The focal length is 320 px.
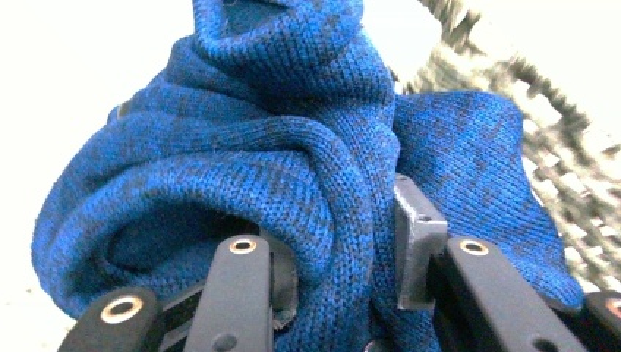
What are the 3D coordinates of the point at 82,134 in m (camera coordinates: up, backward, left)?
(0.027, -0.201, 0.145)

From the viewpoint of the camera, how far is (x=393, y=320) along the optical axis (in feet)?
0.282

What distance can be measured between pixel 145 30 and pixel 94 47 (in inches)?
1.39

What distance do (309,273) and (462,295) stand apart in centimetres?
3.4

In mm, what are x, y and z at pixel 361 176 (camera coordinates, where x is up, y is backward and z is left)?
(0, -85, -13)

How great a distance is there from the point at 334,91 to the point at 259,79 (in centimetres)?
2.1

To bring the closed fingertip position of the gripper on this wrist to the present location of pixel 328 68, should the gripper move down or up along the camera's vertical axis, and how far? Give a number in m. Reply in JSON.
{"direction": "up", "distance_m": 0.037}

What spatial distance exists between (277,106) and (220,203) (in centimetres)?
3.7

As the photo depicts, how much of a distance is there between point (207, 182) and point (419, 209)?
0.055 meters

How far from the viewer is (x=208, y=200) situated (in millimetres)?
78

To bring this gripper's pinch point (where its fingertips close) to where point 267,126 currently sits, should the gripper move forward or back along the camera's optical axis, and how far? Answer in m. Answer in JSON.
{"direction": "back", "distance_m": 0.026}

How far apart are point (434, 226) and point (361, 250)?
0.74 inches

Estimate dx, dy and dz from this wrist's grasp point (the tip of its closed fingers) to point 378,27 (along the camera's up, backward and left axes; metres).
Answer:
(0.122, -0.129, -0.042)

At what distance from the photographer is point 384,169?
0.093 m

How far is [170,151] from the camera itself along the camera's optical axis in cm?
9.1

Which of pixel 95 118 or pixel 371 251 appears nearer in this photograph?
pixel 371 251

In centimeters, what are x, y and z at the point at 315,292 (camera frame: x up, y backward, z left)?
(-2.9, -7.8, -0.1)

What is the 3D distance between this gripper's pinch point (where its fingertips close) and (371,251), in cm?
3.5

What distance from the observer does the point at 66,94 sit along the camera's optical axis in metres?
0.203

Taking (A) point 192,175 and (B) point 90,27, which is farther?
(B) point 90,27

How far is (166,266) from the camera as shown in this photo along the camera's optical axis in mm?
95

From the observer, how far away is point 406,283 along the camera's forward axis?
82mm

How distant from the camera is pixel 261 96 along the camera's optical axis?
0.096 metres

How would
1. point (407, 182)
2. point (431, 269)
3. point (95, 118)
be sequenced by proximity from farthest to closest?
point (95, 118)
point (407, 182)
point (431, 269)

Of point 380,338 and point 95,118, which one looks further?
point 95,118

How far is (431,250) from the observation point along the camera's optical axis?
0.079m

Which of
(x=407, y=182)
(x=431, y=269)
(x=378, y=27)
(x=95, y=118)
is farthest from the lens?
(x=378, y=27)
